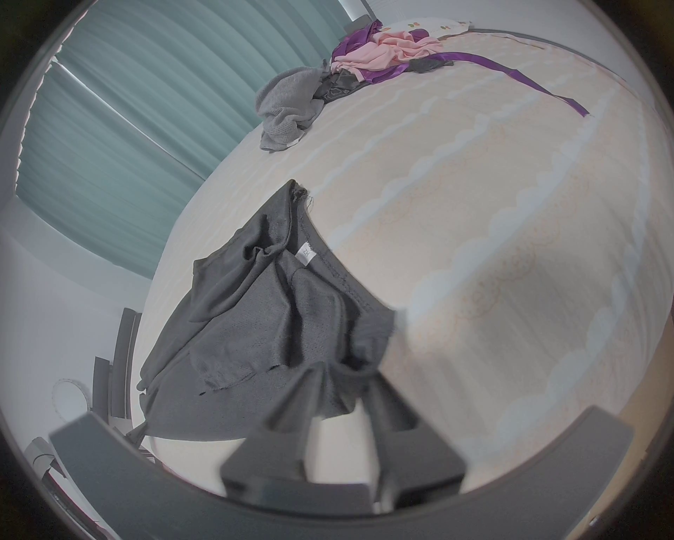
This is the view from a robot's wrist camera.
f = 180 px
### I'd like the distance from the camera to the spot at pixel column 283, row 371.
About 10.1cm

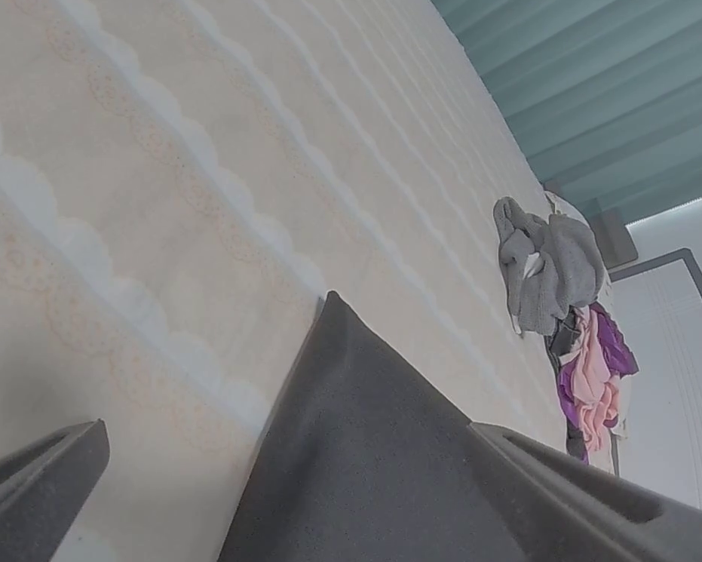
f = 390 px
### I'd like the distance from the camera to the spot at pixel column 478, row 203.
About 50.7cm

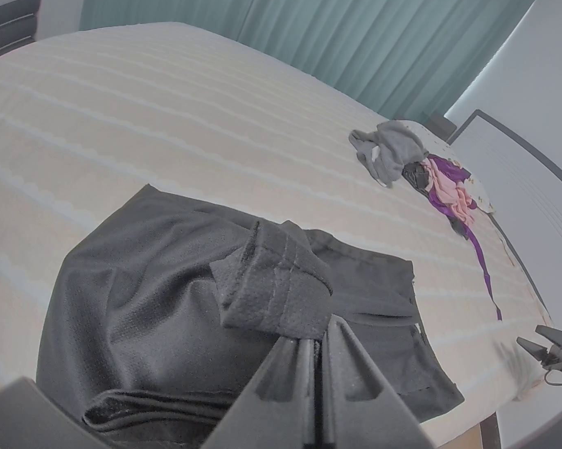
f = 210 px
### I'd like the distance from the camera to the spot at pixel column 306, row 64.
About 125.0cm

